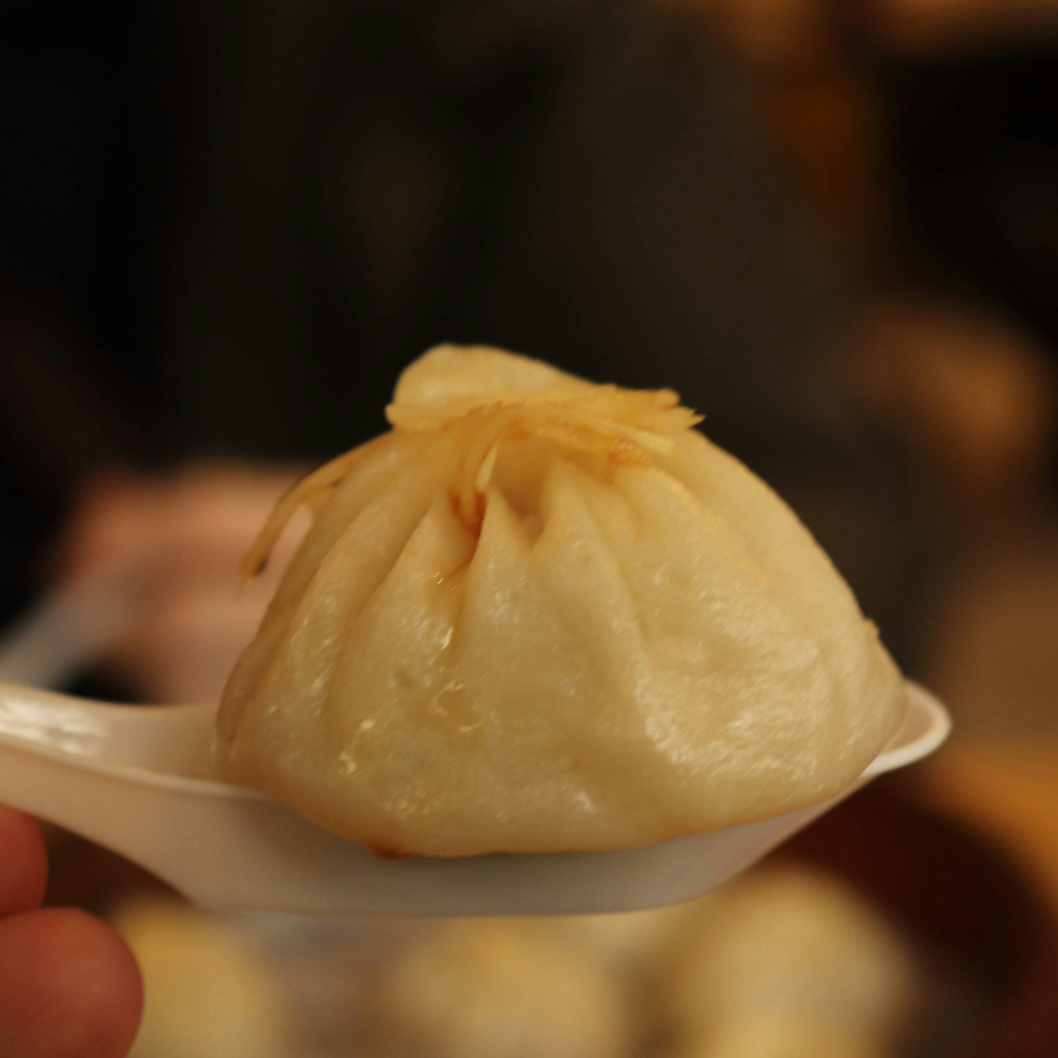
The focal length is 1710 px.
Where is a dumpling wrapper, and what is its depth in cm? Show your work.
Position in the image: (551, 632)
Edge pixels: (265, 617), (885, 651)
Span in the image = sqrt((885 - 265)^2 + (651 - 617)^2) = 621 px
True span: about 5.0 cm
Distance = focal length * true span / span in the image = 1710 * 5.0 / 621 = 13.8 cm
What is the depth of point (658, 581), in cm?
14.1
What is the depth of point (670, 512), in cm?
14.5
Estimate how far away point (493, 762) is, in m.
0.13
